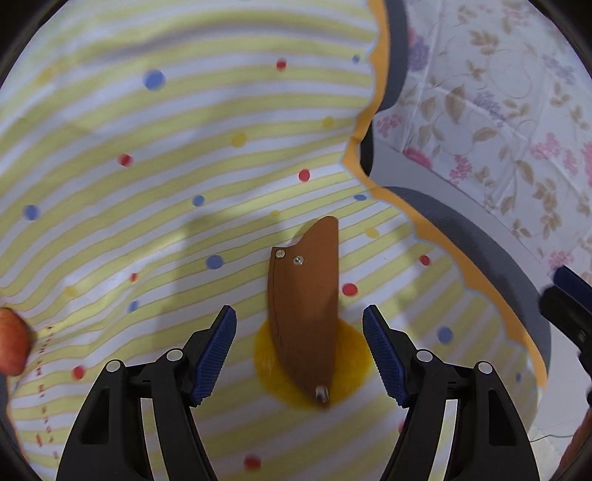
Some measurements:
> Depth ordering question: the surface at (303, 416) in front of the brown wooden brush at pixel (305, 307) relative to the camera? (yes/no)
yes
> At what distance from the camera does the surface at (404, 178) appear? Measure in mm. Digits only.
481
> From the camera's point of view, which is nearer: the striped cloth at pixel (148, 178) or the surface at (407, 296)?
striped cloth at pixel (148, 178)
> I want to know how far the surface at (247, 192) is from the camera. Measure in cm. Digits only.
21.8
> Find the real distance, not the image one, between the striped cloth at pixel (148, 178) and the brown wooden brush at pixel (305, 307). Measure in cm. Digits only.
15.3
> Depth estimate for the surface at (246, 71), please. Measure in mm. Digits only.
129
